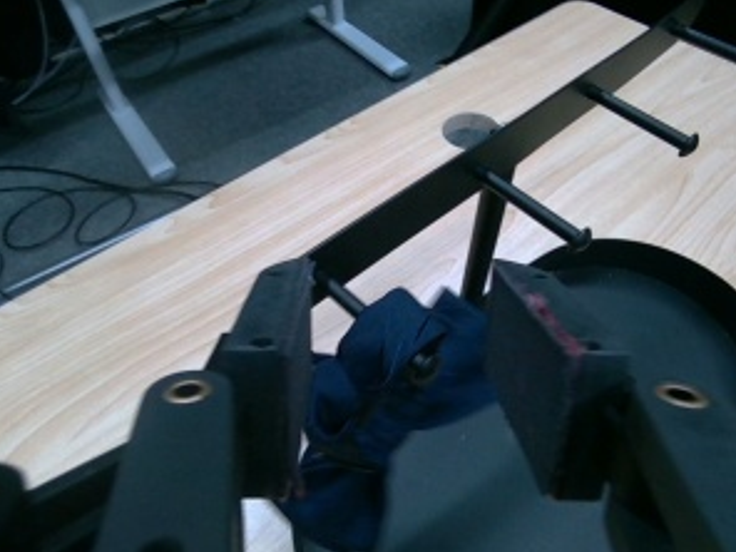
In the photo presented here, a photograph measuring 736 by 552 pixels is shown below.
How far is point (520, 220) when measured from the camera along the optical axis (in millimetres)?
406

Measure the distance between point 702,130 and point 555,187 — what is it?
0.479 ft

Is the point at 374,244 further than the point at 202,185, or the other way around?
the point at 202,185

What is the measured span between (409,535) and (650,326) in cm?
19.8

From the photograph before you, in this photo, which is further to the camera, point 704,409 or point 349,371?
point 349,371

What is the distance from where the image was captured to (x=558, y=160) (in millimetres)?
442

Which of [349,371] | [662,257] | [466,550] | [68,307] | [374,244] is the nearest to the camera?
[349,371]

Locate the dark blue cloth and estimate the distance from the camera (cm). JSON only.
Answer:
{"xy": [379, 384], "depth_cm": 13.5}

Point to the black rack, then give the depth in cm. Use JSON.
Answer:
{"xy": [530, 138], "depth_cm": 19.0}

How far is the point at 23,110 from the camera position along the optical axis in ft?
5.064

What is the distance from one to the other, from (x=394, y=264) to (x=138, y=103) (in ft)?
4.691

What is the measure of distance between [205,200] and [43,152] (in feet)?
4.192

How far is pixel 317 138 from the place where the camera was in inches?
18.49

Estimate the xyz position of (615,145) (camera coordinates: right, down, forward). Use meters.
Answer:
(0.203, -0.108, 0.450)

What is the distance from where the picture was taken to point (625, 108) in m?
0.197

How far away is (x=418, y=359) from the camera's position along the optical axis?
0.133 meters

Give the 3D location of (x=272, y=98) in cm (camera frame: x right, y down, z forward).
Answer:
(-27.6, -50.9, 153.2)

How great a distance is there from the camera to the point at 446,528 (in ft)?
0.923

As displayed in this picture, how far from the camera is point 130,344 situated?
1.165 ft
